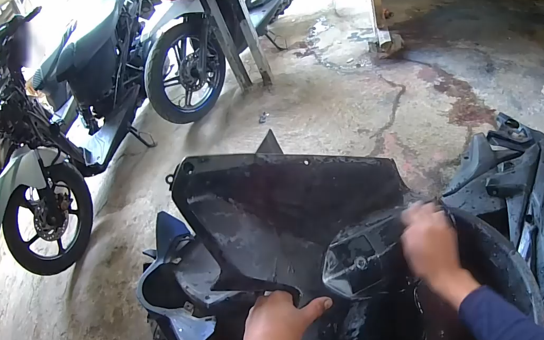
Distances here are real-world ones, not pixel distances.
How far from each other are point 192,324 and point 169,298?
0.512 ft

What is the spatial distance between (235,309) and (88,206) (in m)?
1.100

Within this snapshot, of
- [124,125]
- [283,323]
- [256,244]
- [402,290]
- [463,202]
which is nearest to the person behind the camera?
[283,323]

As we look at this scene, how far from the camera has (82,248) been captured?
1.303m

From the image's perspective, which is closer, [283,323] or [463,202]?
[283,323]

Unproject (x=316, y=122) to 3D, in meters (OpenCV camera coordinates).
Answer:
(0.162, -0.182, 1.231)

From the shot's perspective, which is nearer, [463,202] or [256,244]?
[256,244]

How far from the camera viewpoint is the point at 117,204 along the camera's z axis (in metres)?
1.434

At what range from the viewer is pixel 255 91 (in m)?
1.455

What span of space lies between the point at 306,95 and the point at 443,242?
1.050 m

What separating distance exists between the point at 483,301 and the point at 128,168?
1.675 metres

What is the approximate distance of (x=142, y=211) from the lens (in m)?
1.305

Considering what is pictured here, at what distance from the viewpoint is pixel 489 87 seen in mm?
1063

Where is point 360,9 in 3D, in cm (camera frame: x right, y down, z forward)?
(51.2, -111.6, 197.9)

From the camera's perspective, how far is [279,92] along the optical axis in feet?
4.634

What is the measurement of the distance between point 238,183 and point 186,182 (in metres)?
0.075

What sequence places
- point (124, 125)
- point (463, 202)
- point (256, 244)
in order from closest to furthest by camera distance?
point (256, 244) → point (463, 202) → point (124, 125)

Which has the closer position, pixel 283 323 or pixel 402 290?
pixel 283 323

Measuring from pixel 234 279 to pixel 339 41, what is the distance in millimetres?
1636

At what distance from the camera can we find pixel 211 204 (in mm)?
427

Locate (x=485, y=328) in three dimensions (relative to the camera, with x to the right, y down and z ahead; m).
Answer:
(0.250, 0.191, 0.296)

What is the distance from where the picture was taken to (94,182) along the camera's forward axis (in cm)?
168.7

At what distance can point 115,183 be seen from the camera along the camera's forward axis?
1.589 m
